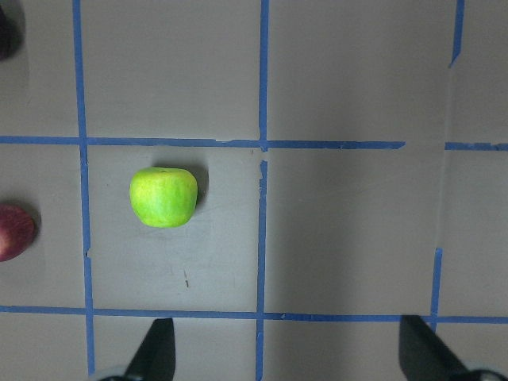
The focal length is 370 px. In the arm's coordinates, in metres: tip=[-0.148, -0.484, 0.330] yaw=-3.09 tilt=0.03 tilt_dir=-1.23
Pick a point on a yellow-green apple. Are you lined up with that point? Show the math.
Yellow-green apple: pixel (163, 198)
Where the gripper would land: (269, 213)
Error right in the image ≈ -0.121 m
Error up in the image ≈ 0.032 m
Image right, in the arm's axes = (cos(yaw), sin(yaw)) = (cos(-3.09), sin(-3.09)) = (-0.999, -0.052)
Image up, in the arm's axes = (-sin(yaw), cos(yaw)) = (0.052, -0.999)
Move = error right * image right + error up * image up = -0.121 * (-0.999, -0.052) + 0.032 * (0.052, -0.999) = (0.123, -0.026) m
Goal = tip + move = (-0.148, -0.484) + (0.123, -0.026) = (-0.025, -0.510) m
Length of the move = sqrt(0.123^2 + (-0.026)^2) = 0.126 m
Lined up (within 0.02 m)? 0.126 >= 0.02, so no
